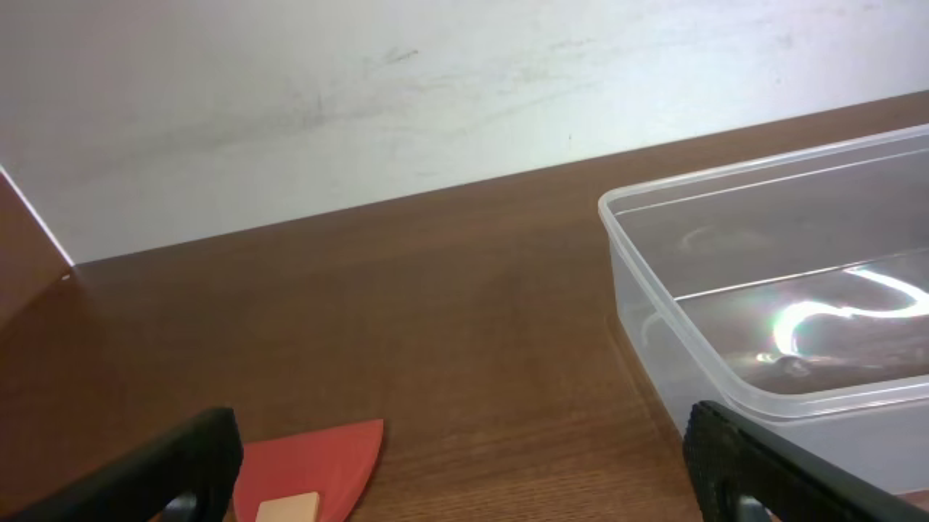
Query: Looking at this shot, is the container at [770, 248] on the left side of the fingertips?
(A) No
(B) Yes
Result: (A)
Query: Which way does the container at [770, 248] have to go in the picture to reach the orange scraper at [311, 463]? Up or down?
(A) down
(B) up
Result: (A)
Query: In the picture, is the orange scraper at [311, 463] further left or further right than the container at [770, 248]?
(A) left
(B) right
Result: (A)
